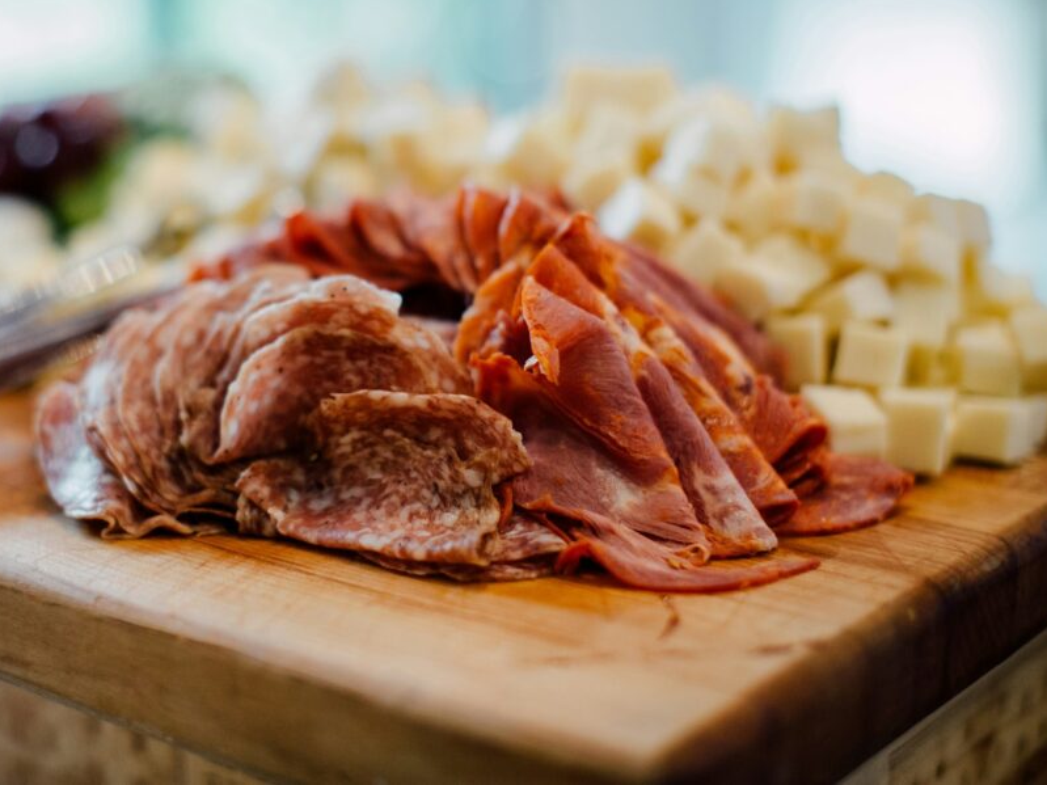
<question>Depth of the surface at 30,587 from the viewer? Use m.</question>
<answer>~0.526 m</answer>
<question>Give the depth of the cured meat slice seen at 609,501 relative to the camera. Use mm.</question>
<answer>~538 mm</answer>
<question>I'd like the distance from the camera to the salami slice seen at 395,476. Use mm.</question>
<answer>~539 mm</answer>
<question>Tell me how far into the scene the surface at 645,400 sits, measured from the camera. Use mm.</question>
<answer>~551 mm</answer>
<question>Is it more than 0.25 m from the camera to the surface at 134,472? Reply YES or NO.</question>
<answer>YES</answer>
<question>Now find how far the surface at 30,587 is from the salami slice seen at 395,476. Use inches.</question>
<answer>~4.2 in</answer>
